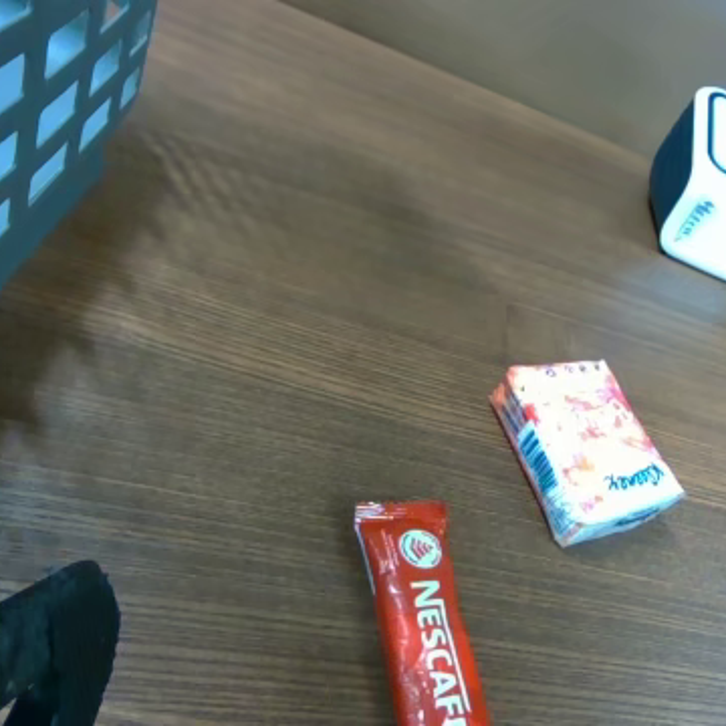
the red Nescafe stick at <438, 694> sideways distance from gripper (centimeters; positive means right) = -0.4
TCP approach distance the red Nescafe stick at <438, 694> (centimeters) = 5.6
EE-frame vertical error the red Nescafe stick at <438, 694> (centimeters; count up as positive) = -9.6
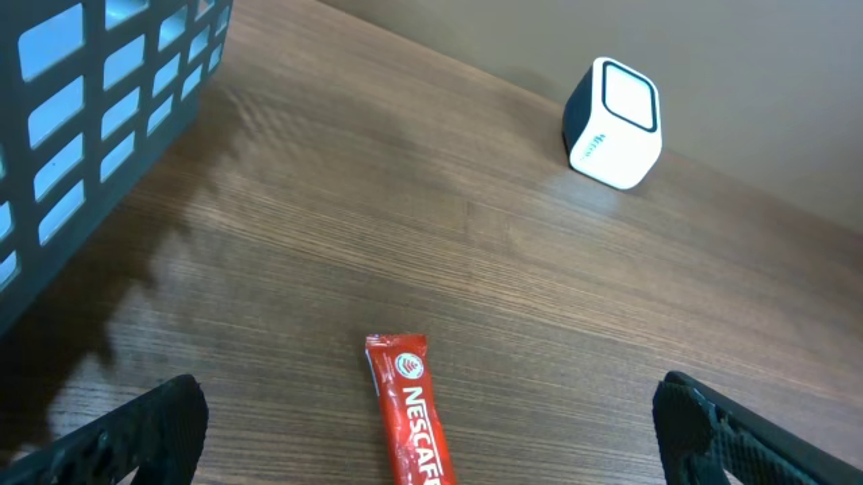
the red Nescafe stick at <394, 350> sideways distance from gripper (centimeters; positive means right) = -1.9
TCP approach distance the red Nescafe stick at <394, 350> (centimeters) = 10.5
